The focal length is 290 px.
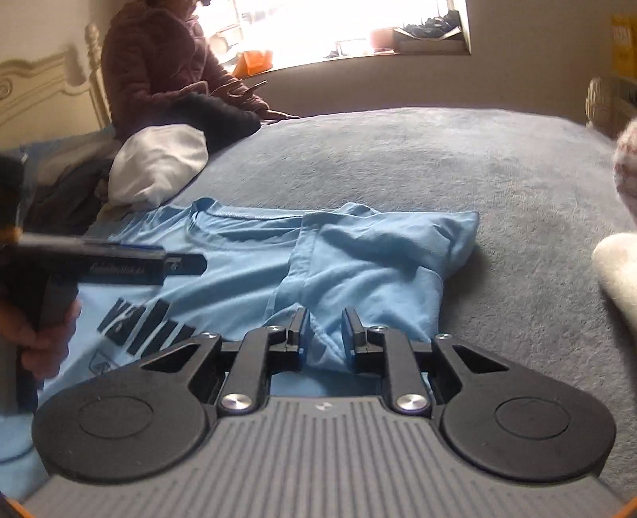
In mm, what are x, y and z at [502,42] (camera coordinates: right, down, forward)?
(805, -917, 914)

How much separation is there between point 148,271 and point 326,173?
287mm

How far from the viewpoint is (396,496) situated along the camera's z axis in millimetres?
33

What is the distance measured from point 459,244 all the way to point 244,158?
45.8cm

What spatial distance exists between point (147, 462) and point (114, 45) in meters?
0.98

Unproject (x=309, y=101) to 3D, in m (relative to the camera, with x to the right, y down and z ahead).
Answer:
(-0.068, -0.772, 1.458)

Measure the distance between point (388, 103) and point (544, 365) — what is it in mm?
1427

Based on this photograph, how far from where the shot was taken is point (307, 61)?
1394 mm

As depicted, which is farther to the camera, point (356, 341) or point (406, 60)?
point (406, 60)

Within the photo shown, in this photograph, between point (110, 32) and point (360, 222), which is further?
point (110, 32)

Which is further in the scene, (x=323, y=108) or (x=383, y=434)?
(x=323, y=108)

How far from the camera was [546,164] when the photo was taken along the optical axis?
1.069ft

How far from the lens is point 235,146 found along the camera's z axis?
65.2cm

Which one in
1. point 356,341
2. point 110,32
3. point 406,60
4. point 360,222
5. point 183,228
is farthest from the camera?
point 406,60

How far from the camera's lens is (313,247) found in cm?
25.3

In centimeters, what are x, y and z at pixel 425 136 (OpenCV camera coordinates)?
(17.8, -19.1, 46.7)

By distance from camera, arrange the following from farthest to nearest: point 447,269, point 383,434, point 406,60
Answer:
1. point 406,60
2. point 447,269
3. point 383,434

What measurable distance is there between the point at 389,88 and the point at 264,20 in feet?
4.62

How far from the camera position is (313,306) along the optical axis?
7.15 inches

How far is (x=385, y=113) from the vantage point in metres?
0.66

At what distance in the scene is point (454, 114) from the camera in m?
0.56

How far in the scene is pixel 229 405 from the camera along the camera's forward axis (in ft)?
0.18

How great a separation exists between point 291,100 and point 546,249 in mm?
1558
